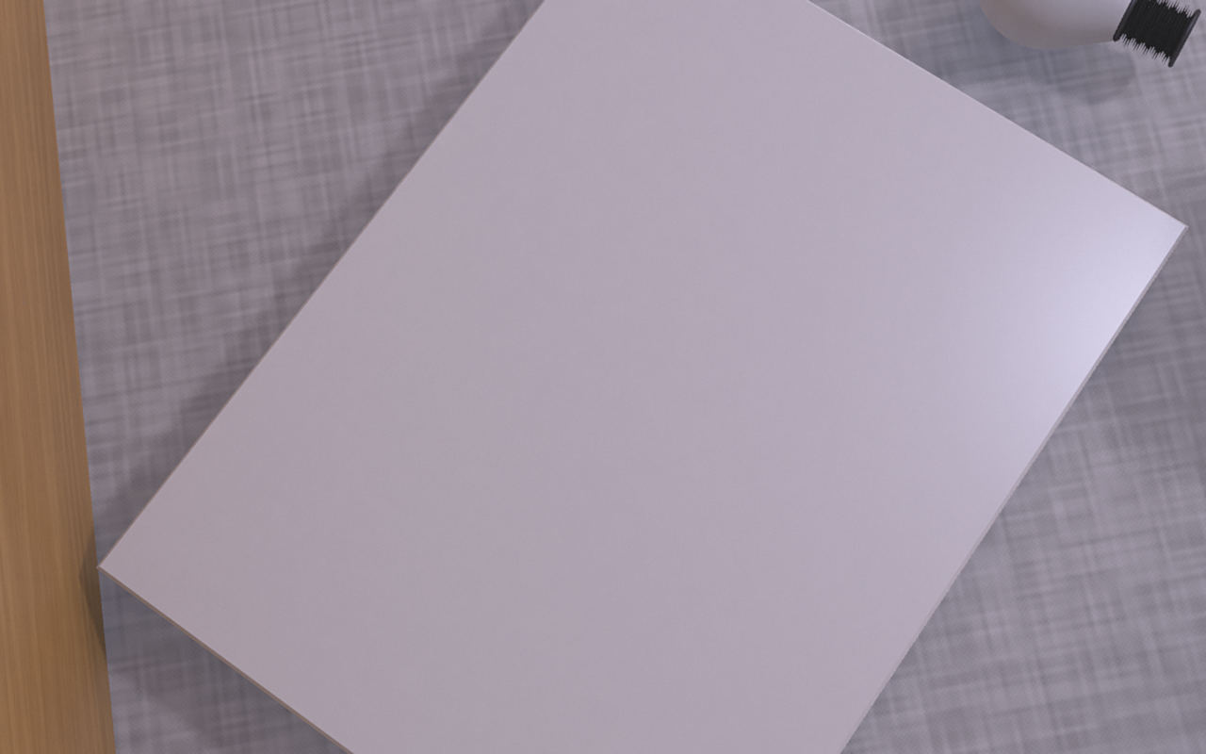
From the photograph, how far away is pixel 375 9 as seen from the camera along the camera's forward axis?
1.766ft

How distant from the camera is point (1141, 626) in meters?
0.48

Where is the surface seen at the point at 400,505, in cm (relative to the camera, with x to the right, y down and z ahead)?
(-4.9, 3.1, 46.9)

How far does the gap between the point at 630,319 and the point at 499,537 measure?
0.208 feet

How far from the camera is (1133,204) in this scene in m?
0.48

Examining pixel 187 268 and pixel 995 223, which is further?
pixel 187 268

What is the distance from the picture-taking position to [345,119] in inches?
20.80

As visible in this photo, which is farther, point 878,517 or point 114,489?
point 114,489

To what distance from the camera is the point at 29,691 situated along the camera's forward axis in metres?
0.42

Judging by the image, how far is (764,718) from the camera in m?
0.45

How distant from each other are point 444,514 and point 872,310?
116 millimetres

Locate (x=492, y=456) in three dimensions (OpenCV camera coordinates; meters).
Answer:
(-0.027, 0.019, 0.472)

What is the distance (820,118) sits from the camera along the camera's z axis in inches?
19.51

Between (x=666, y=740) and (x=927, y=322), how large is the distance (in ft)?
0.40

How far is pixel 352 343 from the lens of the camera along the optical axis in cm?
48.2

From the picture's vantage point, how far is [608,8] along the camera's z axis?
1.666 ft

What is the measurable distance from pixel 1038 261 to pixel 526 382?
0.428 feet

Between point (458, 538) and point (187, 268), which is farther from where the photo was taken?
point (187, 268)

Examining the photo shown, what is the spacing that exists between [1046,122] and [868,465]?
0.383 feet

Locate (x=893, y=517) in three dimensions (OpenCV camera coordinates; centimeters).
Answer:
(6.9, 3.4, 46.3)
